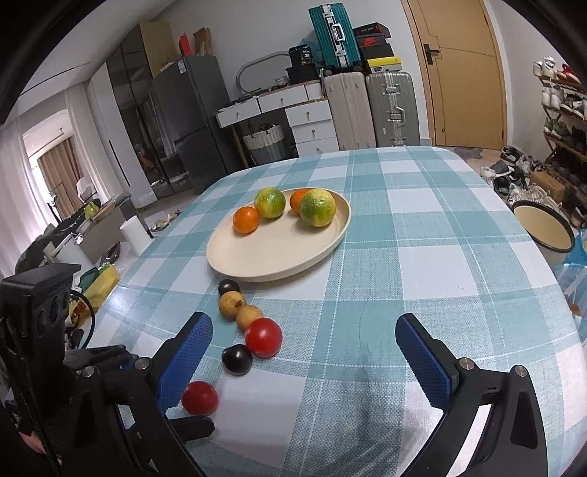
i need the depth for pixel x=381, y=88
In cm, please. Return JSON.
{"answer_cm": 143.9}
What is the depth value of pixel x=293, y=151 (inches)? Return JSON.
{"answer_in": 87.9}
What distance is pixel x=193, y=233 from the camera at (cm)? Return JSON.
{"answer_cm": 44.9}
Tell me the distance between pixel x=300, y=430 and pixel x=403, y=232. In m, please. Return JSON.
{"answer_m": 0.269}
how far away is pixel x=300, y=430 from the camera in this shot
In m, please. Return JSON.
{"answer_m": 0.136}
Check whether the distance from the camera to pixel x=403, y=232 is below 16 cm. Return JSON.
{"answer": false}
